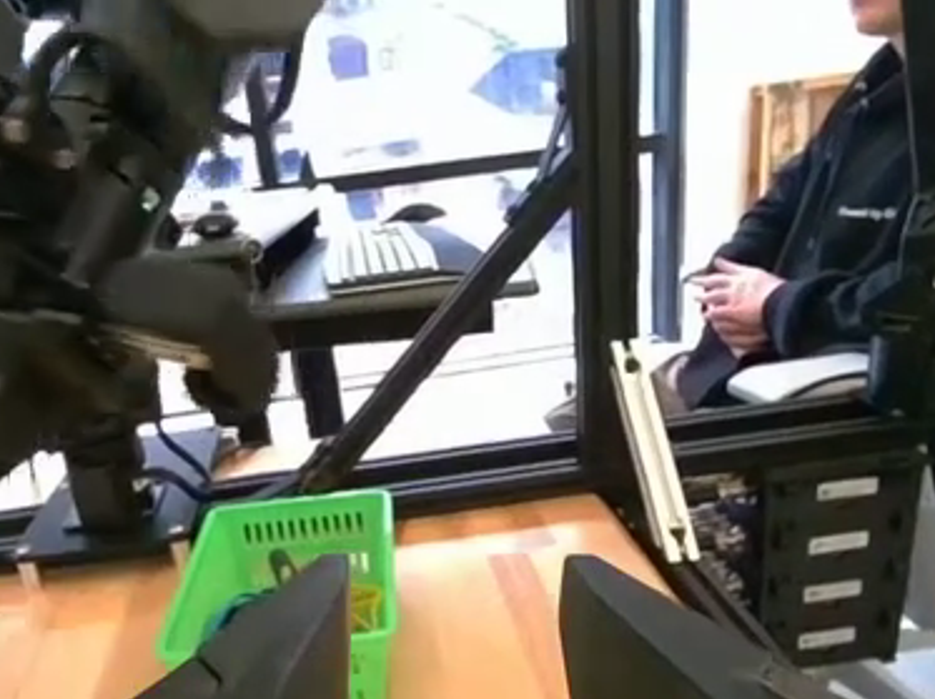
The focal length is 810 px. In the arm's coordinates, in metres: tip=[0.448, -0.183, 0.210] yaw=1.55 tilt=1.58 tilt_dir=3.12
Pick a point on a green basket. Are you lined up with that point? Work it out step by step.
Green basket: at (339, 522)
Spot straight below the gripper: below the picture
Offset right in the picture ≈ -0.050 m
Offset up in the picture ≈ 0.365 m
Picture right, in the arm's axes = (cos(yaw), sin(yaw)) = (cos(1.55), sin(1.55)) = (0.021, 1.000)
Picture up, in the arm's axes = (-sin(yaw), cos(yaw)) = (-1.000, 0.021)
Move = offset right × picture right + offset up × picture up = -0.050 × (0.021, 1.000) + 0.365 × (-1.000, 0.021) = (-0.366, -0.042) m
Target = tip + move = (0.448, -0.183) + (-0.366, -0.042) = (0.082, -0.225) m
Distance to move = √((-0.366)² + (-0.042)²) = 0.368 m
Lined up (within 0.02 m)? 0.368 ≥ 0.02, so no
